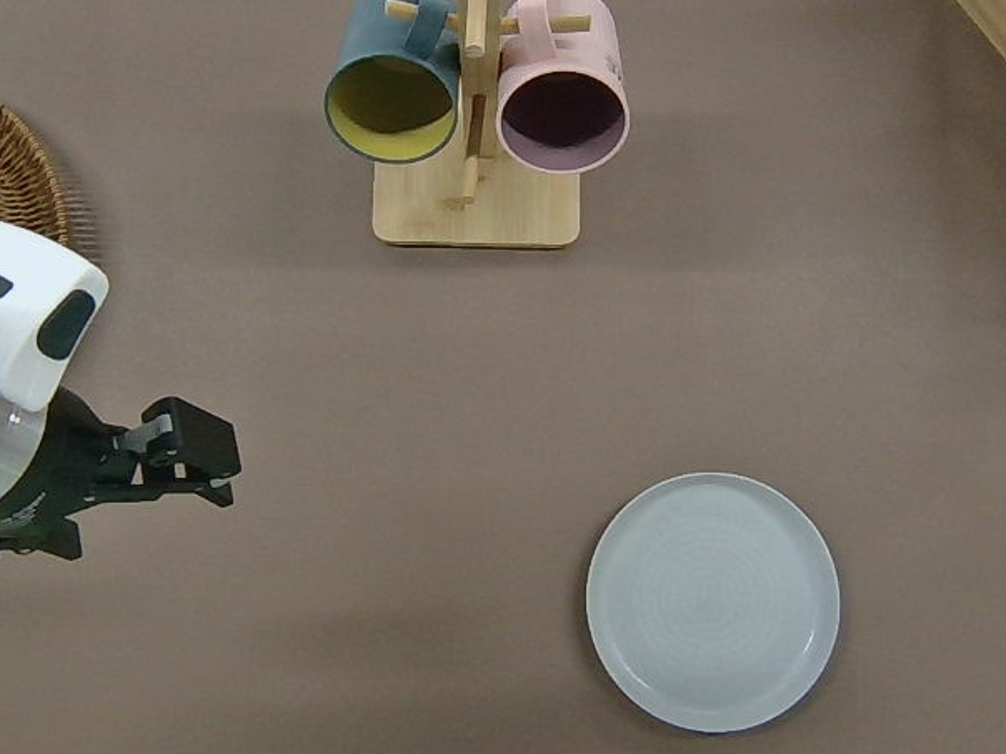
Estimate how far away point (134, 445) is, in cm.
55.1
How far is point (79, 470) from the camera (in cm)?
51.8
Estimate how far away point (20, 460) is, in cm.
47.2
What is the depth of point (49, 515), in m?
0.516
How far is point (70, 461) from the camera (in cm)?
51.2
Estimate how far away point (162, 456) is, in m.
0.586
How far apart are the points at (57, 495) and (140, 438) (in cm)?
5.2
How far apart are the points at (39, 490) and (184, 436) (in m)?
0.073
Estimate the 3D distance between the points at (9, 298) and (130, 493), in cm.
13.3
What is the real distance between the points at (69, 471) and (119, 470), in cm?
4.3
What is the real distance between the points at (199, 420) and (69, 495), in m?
0.076
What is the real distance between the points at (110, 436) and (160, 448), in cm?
2.4
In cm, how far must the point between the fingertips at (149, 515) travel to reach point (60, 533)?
4.7
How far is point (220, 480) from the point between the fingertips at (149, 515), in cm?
6.2
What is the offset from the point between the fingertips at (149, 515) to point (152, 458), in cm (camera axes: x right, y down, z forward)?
2.1, -3.7, -6.1
